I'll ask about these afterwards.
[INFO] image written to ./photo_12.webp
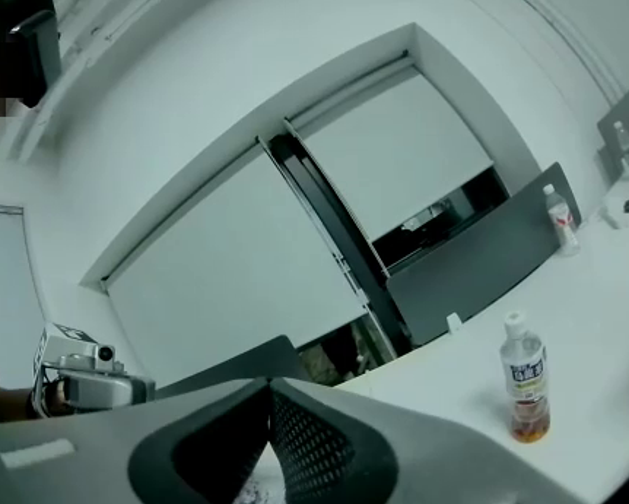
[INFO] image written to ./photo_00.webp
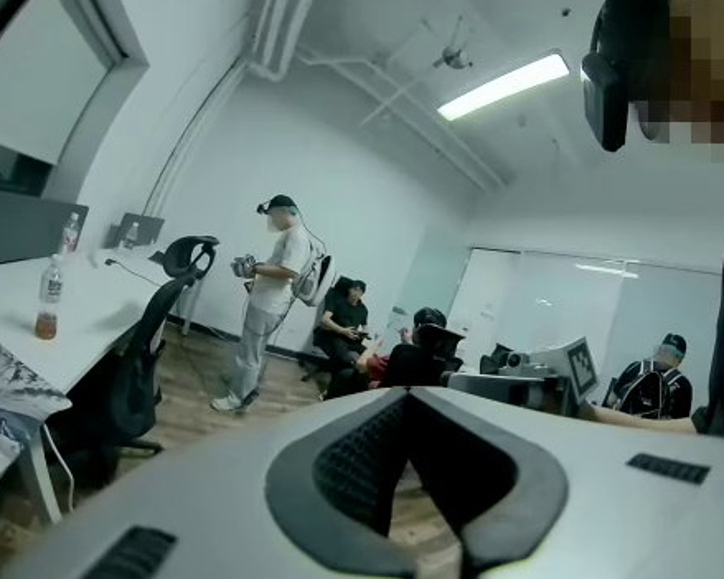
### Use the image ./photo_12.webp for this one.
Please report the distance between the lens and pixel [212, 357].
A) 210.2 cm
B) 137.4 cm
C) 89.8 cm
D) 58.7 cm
C) 89.8 cm

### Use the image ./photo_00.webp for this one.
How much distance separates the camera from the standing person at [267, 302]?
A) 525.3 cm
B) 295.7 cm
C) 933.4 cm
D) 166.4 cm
D) 166.4 cm

